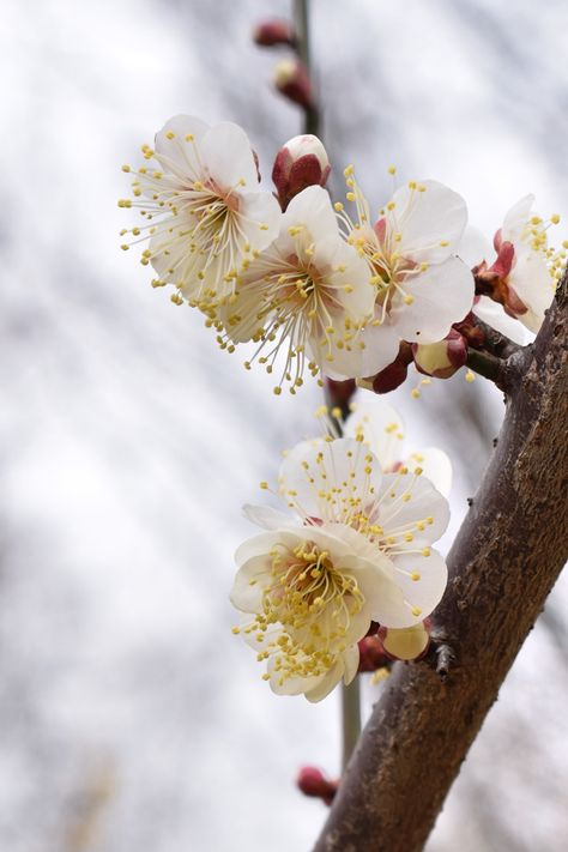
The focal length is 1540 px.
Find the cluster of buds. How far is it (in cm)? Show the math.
Pixel: (429, 357)
Endpoints: (362, 387), (483, 332)
Size in pixels = √((483 - 362)² + (387 - 332)²) = 133 px
Real size ≈ 1.5 cm
Distance from the camera = focal length · real size / size in pixels = 1540 · 1.5 / 133 = 17.4 cm
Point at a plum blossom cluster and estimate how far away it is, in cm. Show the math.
Pixel: (331, 259)
Endpoints: (119, 205), (543, 316)
Size in pixels = √((543 - 119)² + (316 - 205)²) = 438 px
Real size ≈ 5.1 cm
Distance from the camera = focal length · real size / size in pixels = 1540 · 5.1 / 438 = 17.9 cm
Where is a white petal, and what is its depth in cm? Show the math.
Pixel: (328, 477)
Endpoints: (281, 482), (380, 470)
Size in pixels = √((380 - 281)² + (482 - 470)²) = 100 px
Real size ≈ 1.2 cm
Distance from the camera = focal length · real size / size in pixels = 1540 · 1.2 / 100 = 18.5 cm
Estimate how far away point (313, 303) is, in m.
0.178
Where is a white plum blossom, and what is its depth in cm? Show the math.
Pixel: (337, 563)
Endpoints: (272, 688), (402, 467)
Size in pixels = √((402 - 272)² + (688 - 467)²) = 256 px
Real size ≈ 2.9 cm
Distance from the camera = focal length · real size / size in pixels = 1540 · 2.9 / 256 = 17.4 cm
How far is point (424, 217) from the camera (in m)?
0.180
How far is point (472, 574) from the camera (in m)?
0.172
